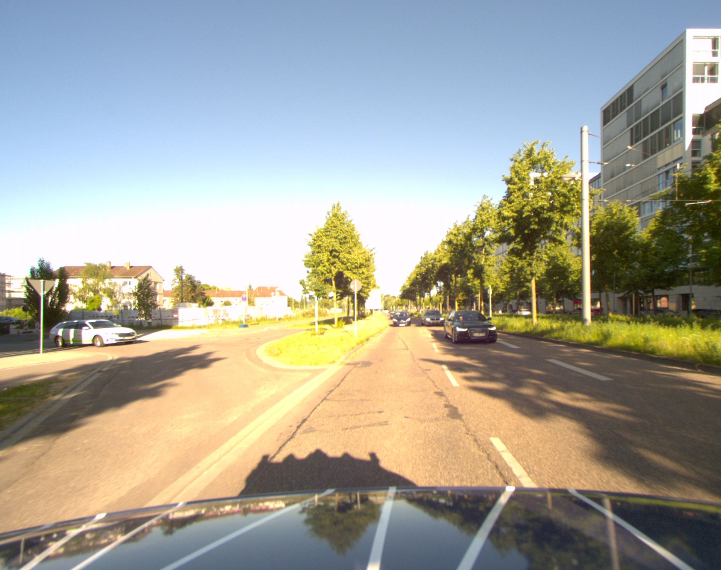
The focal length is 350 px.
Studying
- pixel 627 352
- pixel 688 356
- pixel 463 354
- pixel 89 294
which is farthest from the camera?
pixel 89 294

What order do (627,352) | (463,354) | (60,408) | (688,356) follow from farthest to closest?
1. (463,354)
2. (627,352)
3. (688,356)
4. (60,408)

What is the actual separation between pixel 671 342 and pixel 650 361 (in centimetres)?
191

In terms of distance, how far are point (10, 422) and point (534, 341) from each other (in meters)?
16.4

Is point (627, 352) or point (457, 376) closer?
point (457, 376)

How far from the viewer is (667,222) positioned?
20.1 m

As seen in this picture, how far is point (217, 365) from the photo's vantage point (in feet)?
37.9

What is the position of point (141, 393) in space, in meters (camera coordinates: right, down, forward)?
(-4.75, 2.41, 8.01)

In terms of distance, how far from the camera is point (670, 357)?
313 inches

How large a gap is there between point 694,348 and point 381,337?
14.4 meters

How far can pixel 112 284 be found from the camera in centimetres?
8187

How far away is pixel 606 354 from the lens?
1005 cm

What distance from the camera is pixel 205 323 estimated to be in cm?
3273

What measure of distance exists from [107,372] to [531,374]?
1246 cm

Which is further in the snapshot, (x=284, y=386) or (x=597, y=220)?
(x=597, y=220)

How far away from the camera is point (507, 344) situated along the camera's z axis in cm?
1476

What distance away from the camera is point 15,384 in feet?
32.8

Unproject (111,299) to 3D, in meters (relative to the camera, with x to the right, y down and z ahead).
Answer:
(-47.80, 3.21, 72.96)

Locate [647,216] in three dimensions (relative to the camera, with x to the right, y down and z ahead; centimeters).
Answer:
(4577, -1096, 5215)

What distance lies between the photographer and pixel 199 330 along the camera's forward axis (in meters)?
29.6

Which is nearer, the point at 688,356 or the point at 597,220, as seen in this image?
the point at 688,356

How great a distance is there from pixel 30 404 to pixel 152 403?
243 cm

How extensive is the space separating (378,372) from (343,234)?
802 inches
